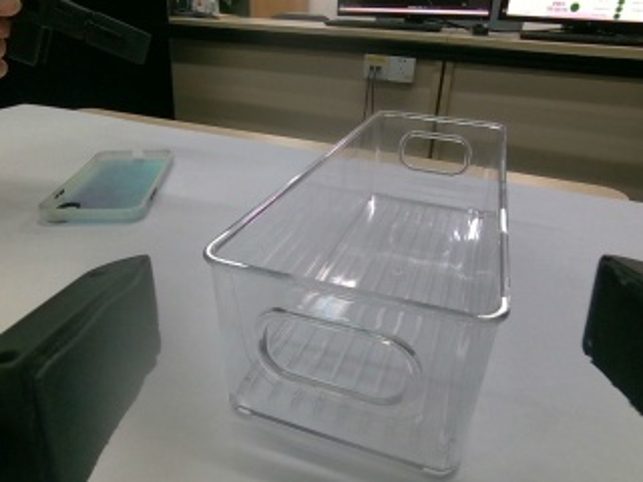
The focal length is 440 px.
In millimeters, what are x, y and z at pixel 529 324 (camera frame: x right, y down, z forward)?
(114, 46, 236)

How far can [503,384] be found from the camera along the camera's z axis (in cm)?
19.7

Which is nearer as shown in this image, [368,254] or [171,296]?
[171,296]

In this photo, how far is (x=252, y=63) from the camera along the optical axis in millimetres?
1599

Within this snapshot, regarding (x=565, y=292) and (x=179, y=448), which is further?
(x=565, y=292)

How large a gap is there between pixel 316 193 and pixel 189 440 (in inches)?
5.32

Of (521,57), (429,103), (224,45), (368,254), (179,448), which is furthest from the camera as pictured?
(224,45)

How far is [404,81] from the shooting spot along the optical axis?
1.45 meters

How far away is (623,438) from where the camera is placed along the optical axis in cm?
17.4

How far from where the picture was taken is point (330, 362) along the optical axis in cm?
19.4

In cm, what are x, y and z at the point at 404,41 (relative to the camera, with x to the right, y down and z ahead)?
(20.5, -49.1, 106.2)

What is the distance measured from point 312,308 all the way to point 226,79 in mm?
1685

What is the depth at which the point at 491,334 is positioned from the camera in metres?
0.13

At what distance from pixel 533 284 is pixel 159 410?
222mm

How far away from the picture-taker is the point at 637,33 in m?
1.42

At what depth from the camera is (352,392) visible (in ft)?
0.50

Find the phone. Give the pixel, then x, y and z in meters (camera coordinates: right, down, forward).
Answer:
[107,185], at (-0.187, -0.048, 0.385)

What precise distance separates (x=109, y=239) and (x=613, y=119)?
1513mm
